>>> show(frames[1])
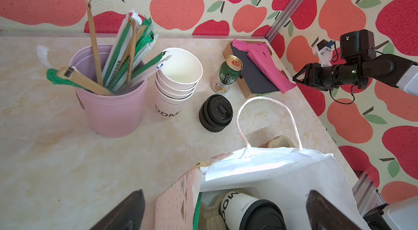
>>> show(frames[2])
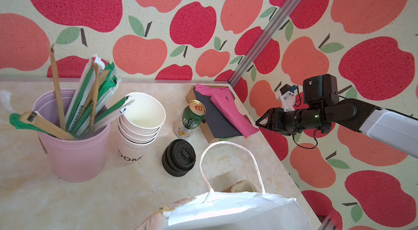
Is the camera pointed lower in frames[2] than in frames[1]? No.
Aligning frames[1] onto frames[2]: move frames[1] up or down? Down.
